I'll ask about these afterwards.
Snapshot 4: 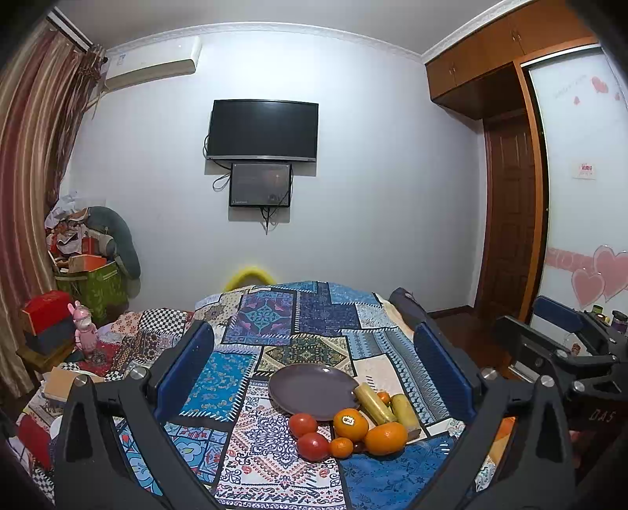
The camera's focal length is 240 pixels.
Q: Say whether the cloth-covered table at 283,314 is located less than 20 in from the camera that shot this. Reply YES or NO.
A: NO
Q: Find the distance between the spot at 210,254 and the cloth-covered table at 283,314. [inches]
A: Approximately 39.6 in.
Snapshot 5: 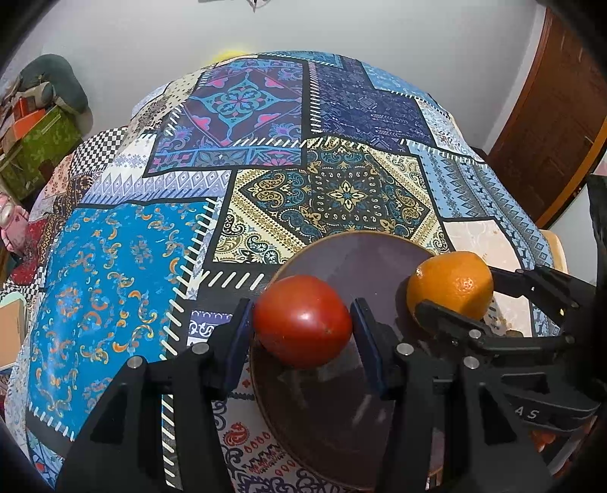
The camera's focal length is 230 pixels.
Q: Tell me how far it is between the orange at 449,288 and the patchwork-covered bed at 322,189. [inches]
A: I'd say 6.0 in.
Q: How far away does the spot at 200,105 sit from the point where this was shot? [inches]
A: Roughly 10.8 in from the viewpoint.
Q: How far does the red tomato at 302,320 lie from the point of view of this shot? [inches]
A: Somewhere near 3.9 in.
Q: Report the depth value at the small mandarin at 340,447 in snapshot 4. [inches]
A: It's 10.7 in away.
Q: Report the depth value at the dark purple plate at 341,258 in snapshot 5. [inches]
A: Roughly 6.9 in.
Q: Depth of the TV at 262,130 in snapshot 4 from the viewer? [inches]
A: Estimated at 55.8 in.
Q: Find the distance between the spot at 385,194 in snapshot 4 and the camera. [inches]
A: Around 69.1 in.
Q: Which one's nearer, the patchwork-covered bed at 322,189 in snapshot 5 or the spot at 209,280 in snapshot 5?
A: The spot at 209,280 in snapshot 5, I think.
